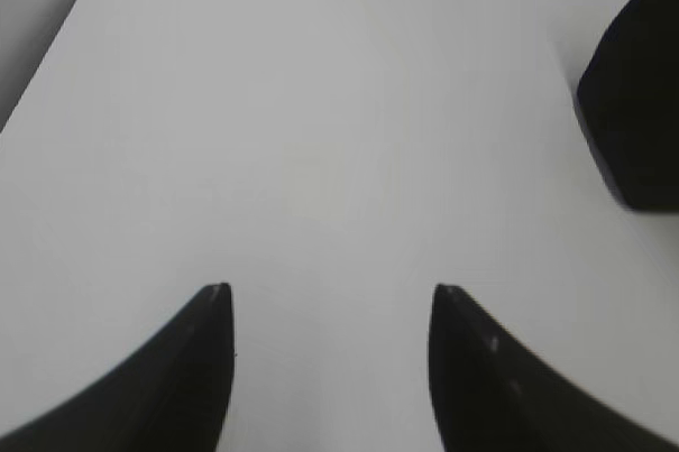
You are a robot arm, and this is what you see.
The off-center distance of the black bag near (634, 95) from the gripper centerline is 22.7 cm to the right.
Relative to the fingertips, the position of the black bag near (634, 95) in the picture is higher.
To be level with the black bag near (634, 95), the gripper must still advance 30.5 cm.
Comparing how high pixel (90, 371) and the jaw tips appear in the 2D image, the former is lower.
